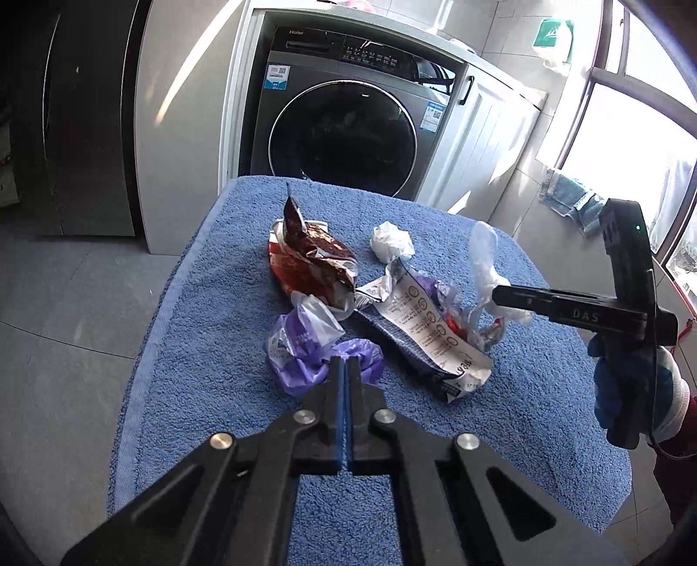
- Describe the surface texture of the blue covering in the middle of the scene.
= fluffy, towel-like
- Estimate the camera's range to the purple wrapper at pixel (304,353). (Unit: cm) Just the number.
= 15.0
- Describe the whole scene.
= Several crumpled wrappers and pieces of plastic lie on a surface covered by a blue towel. A gloved hand on the right holds a black device marked DAS, and a black gripper reaches in from the bottom. Behind them are a dark front-loading washing machine, a white cabinet and a bright window.
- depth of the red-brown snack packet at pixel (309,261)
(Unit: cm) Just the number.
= 19.6
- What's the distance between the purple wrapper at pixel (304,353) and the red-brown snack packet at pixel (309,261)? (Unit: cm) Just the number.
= 7.4
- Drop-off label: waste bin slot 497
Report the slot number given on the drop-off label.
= The drop-off label gives slot 497.
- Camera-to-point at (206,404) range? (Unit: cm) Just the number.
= 15.2
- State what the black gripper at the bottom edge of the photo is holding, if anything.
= The gripper at the bottom edge is closed and doesn't appear to be holding anything.
